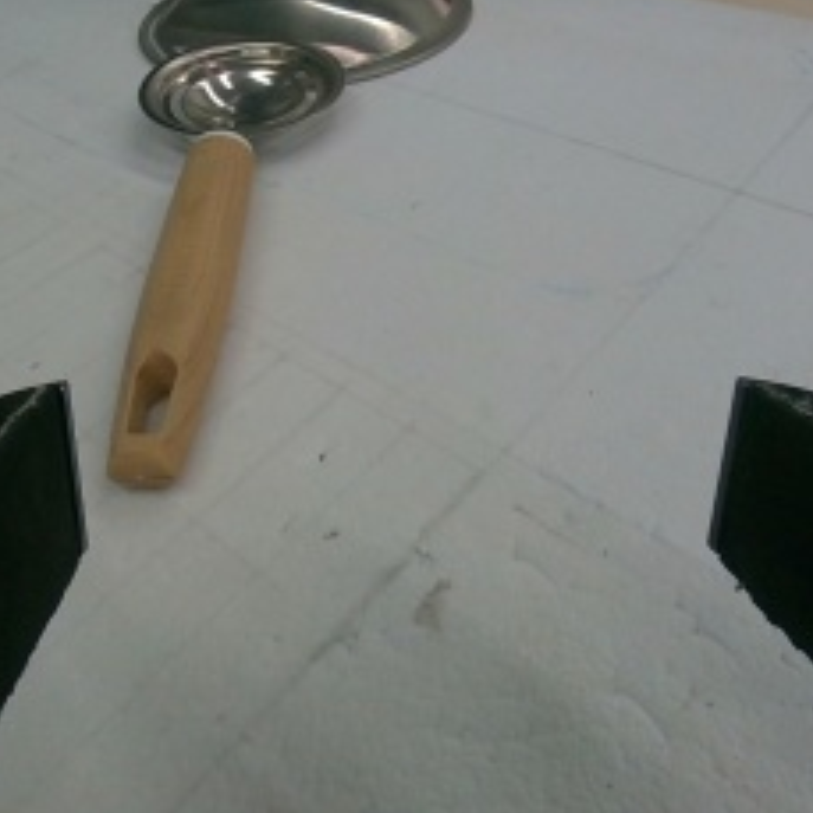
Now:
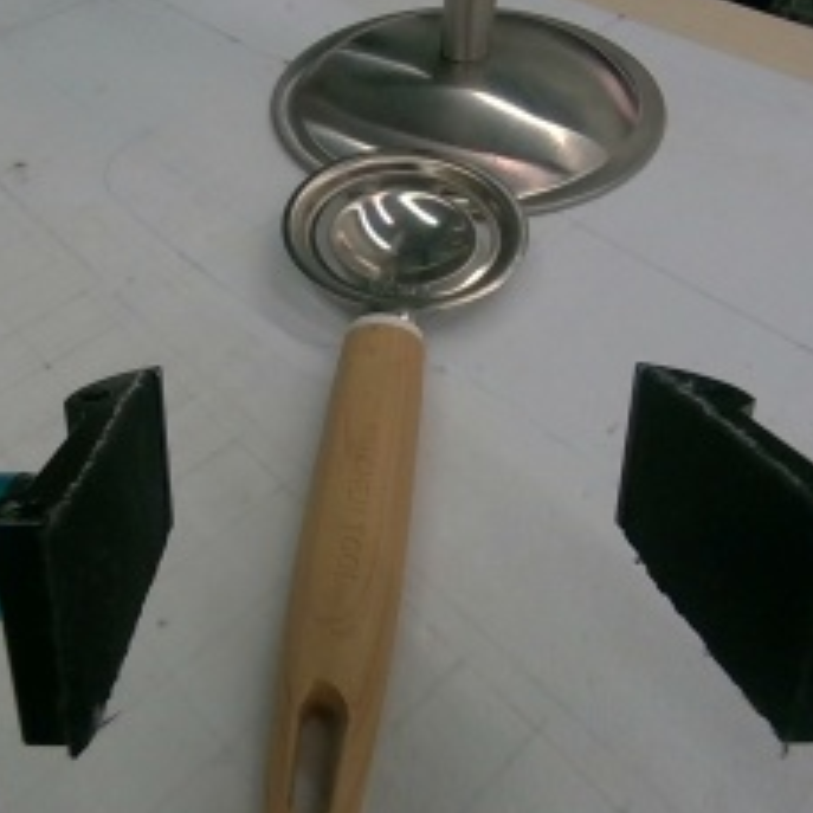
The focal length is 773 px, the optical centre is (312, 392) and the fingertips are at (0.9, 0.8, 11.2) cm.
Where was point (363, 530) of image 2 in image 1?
[192, 259]
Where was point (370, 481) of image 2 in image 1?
[199, 226]
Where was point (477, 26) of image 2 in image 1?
out of view
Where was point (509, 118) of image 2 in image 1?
[334, 16]
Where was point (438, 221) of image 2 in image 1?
[271, 83]
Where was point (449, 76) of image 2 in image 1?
out of view
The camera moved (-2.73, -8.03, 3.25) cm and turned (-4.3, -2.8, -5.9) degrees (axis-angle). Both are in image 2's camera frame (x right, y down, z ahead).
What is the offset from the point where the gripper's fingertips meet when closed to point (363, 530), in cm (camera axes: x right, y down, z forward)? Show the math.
In image 1: (192, 259)
Lens distortion: small
Without the rotation = (192, 259) rotated by (4.3, 2.8, 5.9) degrees = (246, 190)
Shift in y = 190 - 530 = -340 px
Pixels from centre = 190 - 392 = -202 px
Depth = (focal length × move down - pixels from centre × move ahead) / shift = (773 × (-8.03) - (-202) × 3.25) / (-340) = (-6207.19 - (-656.5)) / (-340) = -5550.69 / (-340) = 16.3 cm
Right of the camera = (x - centre x) × depth / focal length = (363 - 312) × 16.3 / 773 = 1.1 cm
Down from the camera = (y - centre y) × depth / focal length = (530 - 392) × 16.3 / 773 = 2.9 cm
From the fingertips = (right, down, depth) - fingertips = (1.1, 2.9, 16.3) - (0.9, 0.8, 11.2) = (0.2, 2.1, 5.1) cm
Between the fingers? no
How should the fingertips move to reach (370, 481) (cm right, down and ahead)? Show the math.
In image 1: (199, 226)
Lens distortion: small
Without the rotation = (199, 226) rotated by (4.3, 2.8, 5.9) degrees = (256, 156)
Shift in y = 156 - 481 = -325 px
Pixels from centre = 156 - 392 = -236 px
Depth = (focal length × move down - pixels from centre × move ahead) / shift = (773 × (-8.03) - (-236) × 3.25) / (-325) = (-6207.19 - (-767)) / (-325) = -5440.19 / (-325) = 16.7 cm
Right of the camera = (x - centre x) × depth / focal length = (370 - 312) × 16.7 / 773 = 1.3 cm
Down from the camera = (y - centre y) × depth / focal length = (481 - 392) × 16.7 / 773 = 1.9 cm
From the fingertips = (right, down, depth) - fingertips = (1.3, 1.9, 16.7) - (0.9, 0.8, 11.2) = (0.4, 1.1, 5.5) cm
Between the fingers? no
